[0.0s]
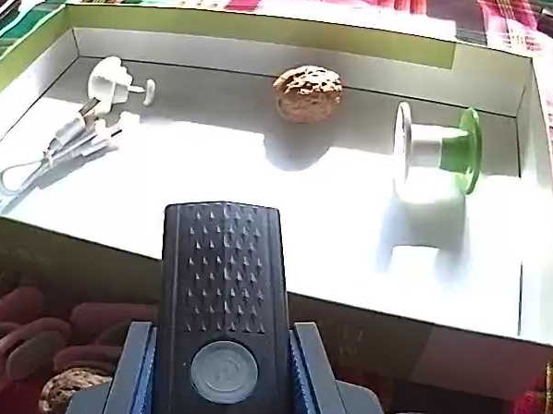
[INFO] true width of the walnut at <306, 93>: 1.2 in
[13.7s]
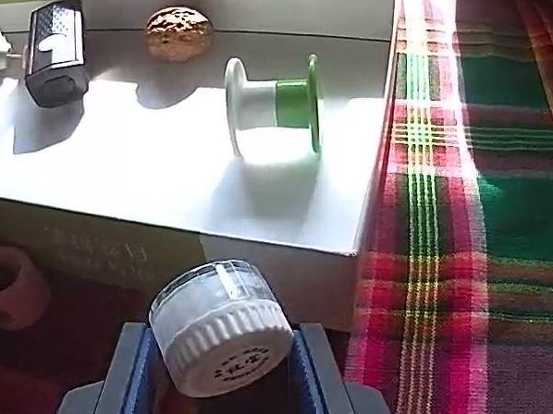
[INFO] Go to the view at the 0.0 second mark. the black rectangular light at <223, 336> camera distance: 4.3 in
